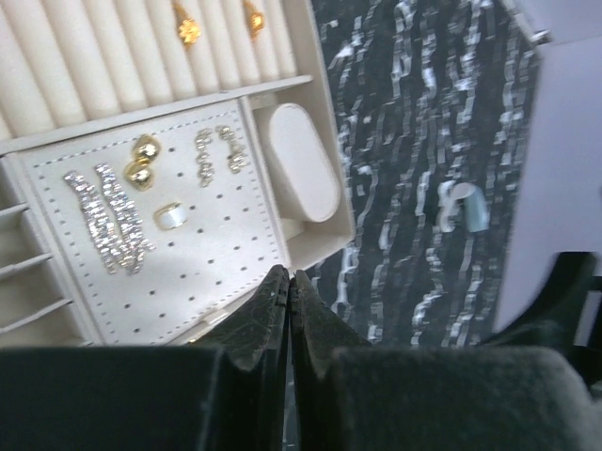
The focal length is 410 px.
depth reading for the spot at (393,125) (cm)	42
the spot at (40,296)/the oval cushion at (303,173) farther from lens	oval cushion at (303,173)
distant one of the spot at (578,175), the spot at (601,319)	spot at (578,175)
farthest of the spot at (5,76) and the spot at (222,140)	spot at (222,140)
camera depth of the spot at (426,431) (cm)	3
